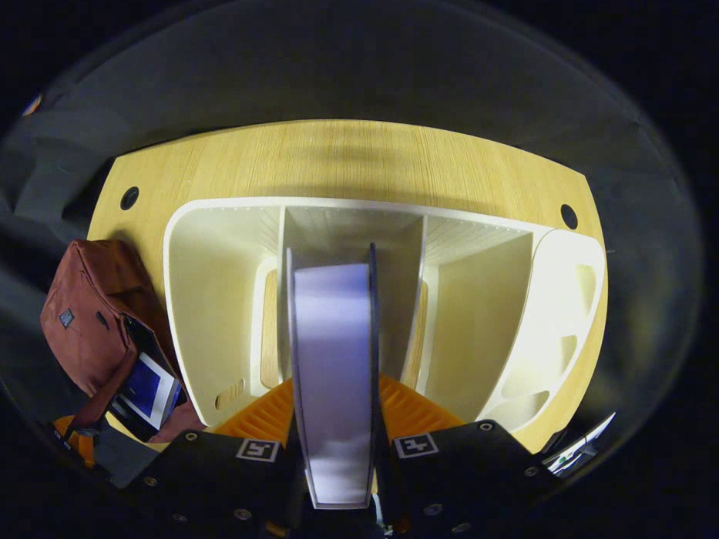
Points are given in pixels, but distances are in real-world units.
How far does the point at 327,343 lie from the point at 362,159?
0.316 m

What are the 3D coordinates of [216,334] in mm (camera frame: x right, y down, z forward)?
(-138, 73, 207)

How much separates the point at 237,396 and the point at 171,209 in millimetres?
340

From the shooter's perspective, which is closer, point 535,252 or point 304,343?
point 304,343

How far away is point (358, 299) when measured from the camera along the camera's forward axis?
0.111 meters

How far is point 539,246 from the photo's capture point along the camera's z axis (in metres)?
0.142

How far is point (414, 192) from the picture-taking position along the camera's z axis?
33.0cm

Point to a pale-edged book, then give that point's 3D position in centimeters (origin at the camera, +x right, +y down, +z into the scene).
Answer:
[332, 359], at (-1.1, 4.5, 10.4)

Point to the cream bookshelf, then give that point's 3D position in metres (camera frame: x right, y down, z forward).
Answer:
(220,297), at (-0.135, 0.031, 0.215)

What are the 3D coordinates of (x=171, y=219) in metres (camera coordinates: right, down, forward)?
(-0.123, -0.039, 0.128)

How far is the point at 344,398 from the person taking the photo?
0.099 meters

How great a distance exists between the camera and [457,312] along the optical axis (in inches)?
10.33

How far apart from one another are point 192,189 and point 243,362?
1.020 feet

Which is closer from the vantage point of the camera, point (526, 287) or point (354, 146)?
point (526, 287)

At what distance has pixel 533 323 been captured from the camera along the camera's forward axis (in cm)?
15.2

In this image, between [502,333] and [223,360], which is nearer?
[502,333]

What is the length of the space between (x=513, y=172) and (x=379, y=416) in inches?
17.71

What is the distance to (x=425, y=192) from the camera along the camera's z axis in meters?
0.330

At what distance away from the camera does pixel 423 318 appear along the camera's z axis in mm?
304
